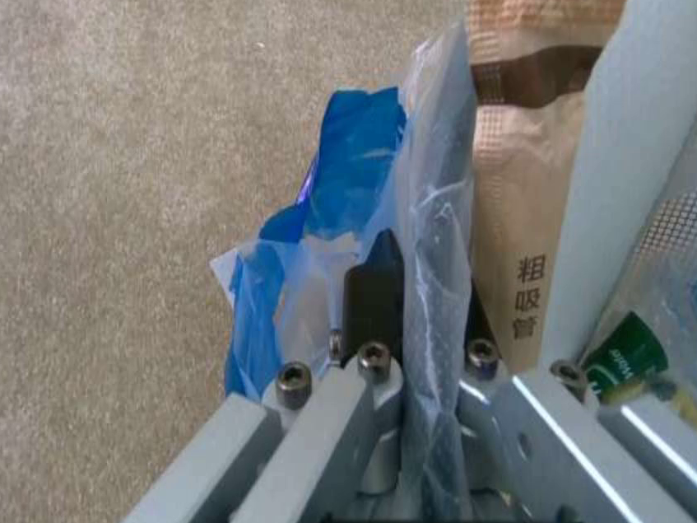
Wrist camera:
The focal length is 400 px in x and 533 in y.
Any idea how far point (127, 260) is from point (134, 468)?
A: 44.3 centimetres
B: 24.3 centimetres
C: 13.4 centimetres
C
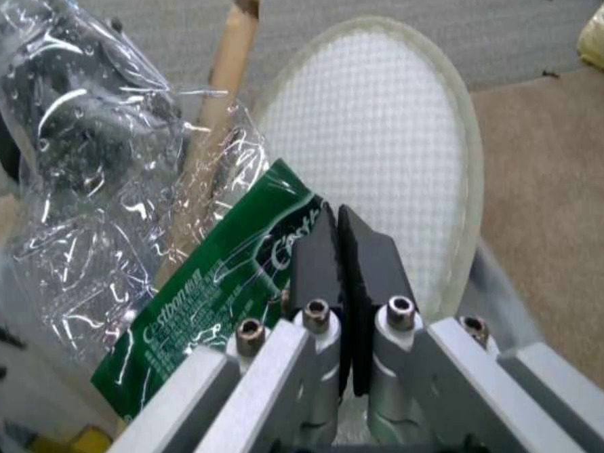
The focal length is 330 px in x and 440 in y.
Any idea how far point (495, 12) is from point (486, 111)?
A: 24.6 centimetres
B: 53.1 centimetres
B
